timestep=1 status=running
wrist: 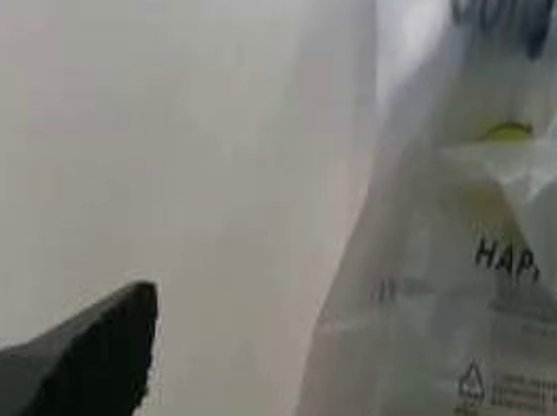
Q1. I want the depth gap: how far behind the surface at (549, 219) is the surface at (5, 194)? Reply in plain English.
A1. The depth of the surface at (5, 194) exceeds that of the surface at (549, 219) by 4.3 inches.

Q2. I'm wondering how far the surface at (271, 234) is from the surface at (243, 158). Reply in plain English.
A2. The real-world distance between the surface at (243, 158) and the surface at (271, 234) is approximately 1.7 inches.

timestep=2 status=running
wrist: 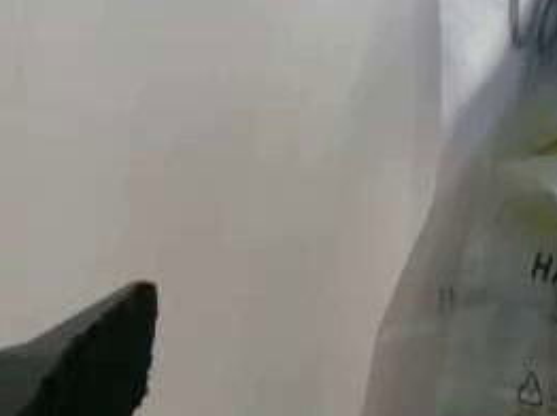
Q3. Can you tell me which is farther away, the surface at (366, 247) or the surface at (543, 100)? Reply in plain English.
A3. Comparing the surface at (366, 247) with the surface at (543, 100), the object at greater depth is the surface at (366, 247).

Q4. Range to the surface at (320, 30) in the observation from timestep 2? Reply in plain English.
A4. The camera depth at the surface at (320, 30) in the observation from timestep 2 is 18.3 inches.

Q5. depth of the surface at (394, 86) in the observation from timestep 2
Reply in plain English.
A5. The photo places the surface at (394, 86) in the observation from timestep 2 at a depth of 18.5 inches.

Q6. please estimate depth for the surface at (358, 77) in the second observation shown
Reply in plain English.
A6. The camera is separated from the surface at (358, 77) in the second observation shown by 18.6 inches.

